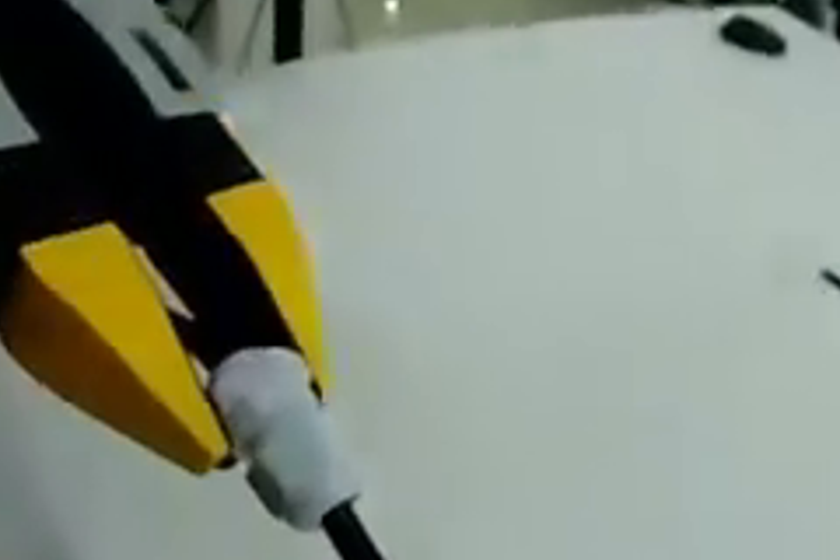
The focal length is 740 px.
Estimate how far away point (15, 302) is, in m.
0.109
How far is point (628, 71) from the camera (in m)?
0.733
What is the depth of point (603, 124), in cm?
63.3
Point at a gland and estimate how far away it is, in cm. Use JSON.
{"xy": [274, 432], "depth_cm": 11.4}
